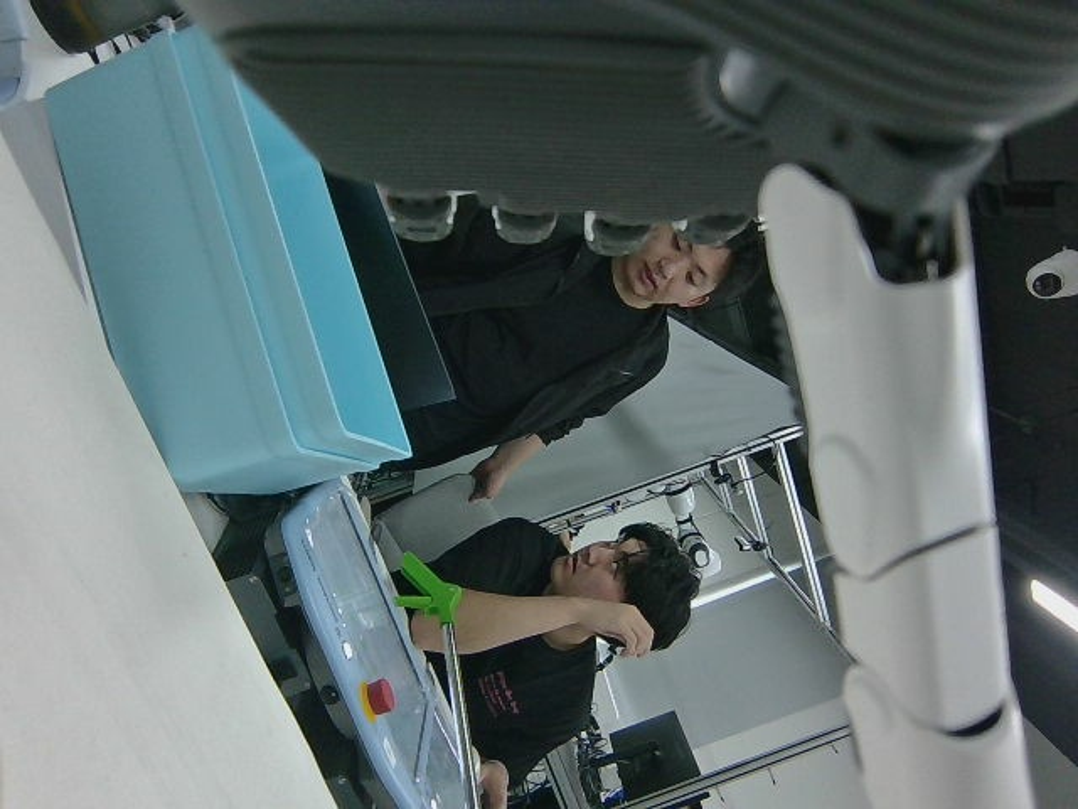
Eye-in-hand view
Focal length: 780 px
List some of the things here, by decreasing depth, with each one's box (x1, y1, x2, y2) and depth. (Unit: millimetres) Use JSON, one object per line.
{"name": "red emergency stop button", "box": [360, 678, 396, 721], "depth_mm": 677}
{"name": "light blue plastic bin", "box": [47, 30, 409, 494], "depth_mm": 519}

